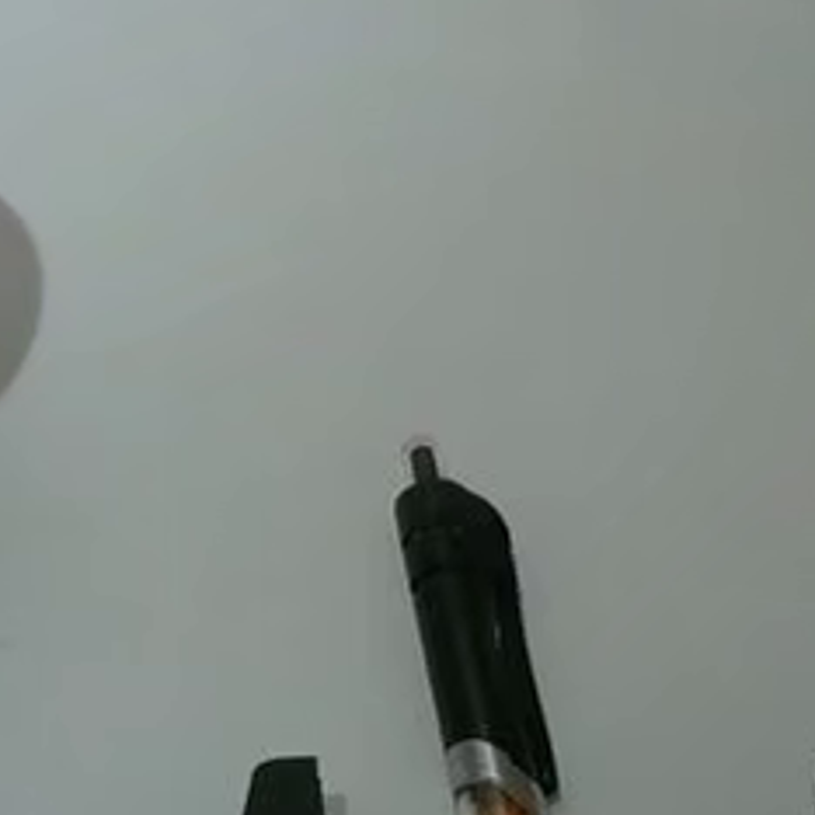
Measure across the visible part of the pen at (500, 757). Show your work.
Actual size: about 1.4 cm
Opposite edges: (449, 768), (548, 748)
Apparent size = sqrt((548 - 449)^2 + (768 - 748)^2) = 101 px
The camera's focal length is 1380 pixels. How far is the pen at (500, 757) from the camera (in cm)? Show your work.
Depth = focal length * actual size / apparent size = 1380 * 1.4 / 101 = 19.1 cm
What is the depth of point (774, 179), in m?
0.27
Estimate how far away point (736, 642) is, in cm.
20.6
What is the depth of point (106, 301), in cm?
24.4
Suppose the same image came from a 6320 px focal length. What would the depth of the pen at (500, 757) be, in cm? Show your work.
Depth = focal length * actual size / apparent size = 6320 * 1.4 / 101 = 87.6 cm
